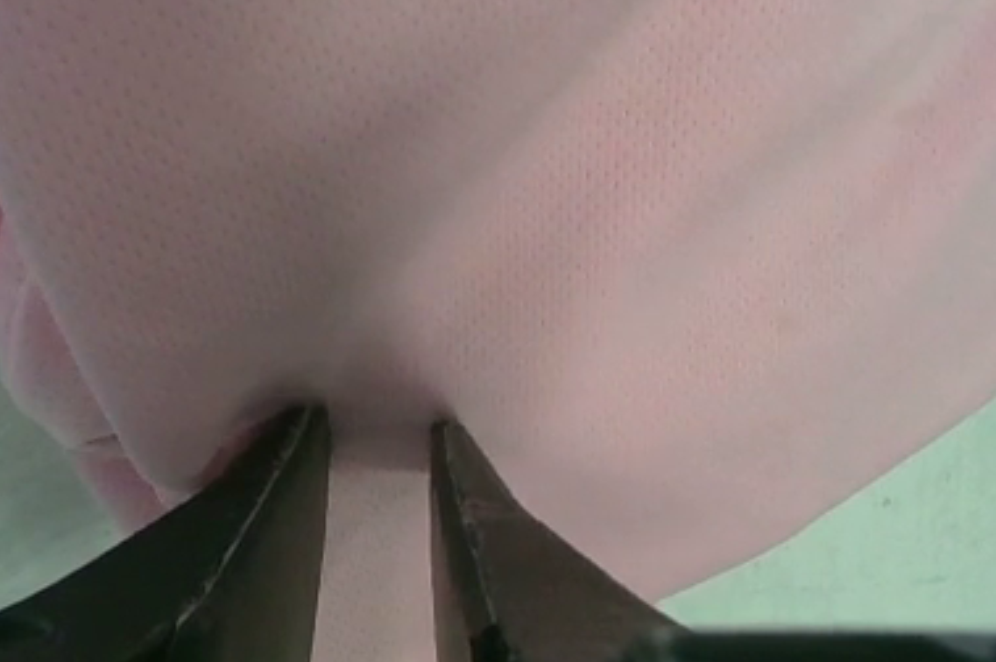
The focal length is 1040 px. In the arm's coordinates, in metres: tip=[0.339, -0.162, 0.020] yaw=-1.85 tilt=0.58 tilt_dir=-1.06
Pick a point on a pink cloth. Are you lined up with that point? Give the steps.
Pink cloth: at (571, 127)
Spot straight below the gripper: (372, 440)
Error right in the picture ≈ 0.026 m
Error up in the picture ≈ 0.045 m
Picture right, in the arm's axes = (cos(yaw), sin(yaw)) = (cos(-1.85), sin(-1.85)) = (-0.276, -0.961)
Picture up, in the arm's axes = (-sin(yaw), cos(yaw)) = (0.961, -0.276)
Move = error right × picture right + error up × picture up = 0.026 × (-0.276, -0.961) + 0.045 × (0.961, -0.276) = (0.036, -0.037) m
Target = tip + move = (0.339, -0.162) + (0.036, -0.037) = (0.375, -0.199) m
Length of the move = √(0.036² + (-0.037)²) = 0.052 m
Lined up (within 0.02 m)? 0.052 ≥ 0.02, so no
